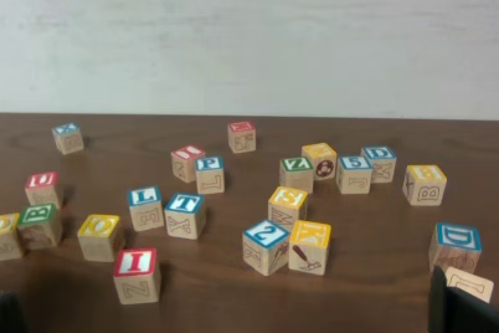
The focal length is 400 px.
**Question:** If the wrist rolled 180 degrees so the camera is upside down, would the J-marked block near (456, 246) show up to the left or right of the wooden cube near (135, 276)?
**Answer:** left

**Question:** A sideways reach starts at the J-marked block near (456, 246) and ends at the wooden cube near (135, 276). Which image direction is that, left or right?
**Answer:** left

